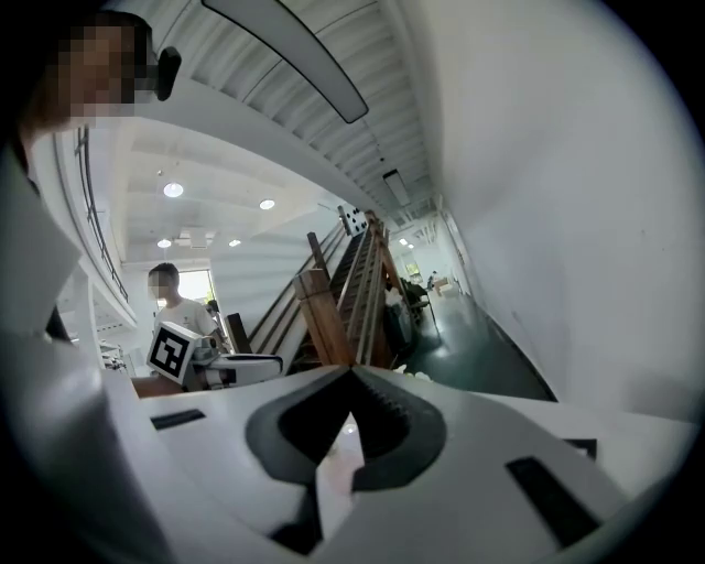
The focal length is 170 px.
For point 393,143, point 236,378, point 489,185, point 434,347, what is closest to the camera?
point 236,378

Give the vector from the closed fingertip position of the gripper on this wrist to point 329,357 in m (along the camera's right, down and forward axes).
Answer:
(-0.146, 0.404, 0.839)

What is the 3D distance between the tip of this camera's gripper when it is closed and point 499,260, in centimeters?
164.5

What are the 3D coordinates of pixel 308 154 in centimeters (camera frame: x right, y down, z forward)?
(-46.5, -128.6, 139.2)

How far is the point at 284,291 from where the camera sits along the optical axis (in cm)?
251.3

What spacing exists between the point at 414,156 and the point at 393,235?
2704mm

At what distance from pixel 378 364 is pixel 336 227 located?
4.165 m

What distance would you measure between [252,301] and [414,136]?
302.3cm

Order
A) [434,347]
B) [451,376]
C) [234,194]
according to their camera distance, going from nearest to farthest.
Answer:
[451,376] < [434,347] < [234,194]

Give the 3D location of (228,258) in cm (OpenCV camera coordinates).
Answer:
(-169.7, -32.2, 188.9)

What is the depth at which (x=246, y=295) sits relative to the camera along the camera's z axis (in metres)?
1.972

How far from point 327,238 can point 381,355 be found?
3330 mm

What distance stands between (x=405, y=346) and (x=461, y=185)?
2.031m

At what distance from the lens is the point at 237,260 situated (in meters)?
1.995

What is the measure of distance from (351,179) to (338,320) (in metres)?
2.100

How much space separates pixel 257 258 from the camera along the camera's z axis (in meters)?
2.286

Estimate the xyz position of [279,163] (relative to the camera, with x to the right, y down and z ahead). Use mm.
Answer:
(-674, -1056, 1208)

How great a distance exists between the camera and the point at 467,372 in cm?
128.8

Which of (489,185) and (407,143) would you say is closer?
(489,185)

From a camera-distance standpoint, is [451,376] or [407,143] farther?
[407,143]

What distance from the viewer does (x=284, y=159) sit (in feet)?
4.022

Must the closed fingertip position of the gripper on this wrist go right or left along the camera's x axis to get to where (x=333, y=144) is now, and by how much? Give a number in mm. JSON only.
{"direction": "left", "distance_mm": 229}

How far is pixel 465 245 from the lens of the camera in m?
2.243

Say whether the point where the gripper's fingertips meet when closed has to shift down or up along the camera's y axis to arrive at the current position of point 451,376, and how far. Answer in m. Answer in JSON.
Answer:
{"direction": "down", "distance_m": 0.869}

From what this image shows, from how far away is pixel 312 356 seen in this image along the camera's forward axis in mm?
2191

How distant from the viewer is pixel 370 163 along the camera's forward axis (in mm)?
1963

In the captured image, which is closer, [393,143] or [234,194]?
[393,143]
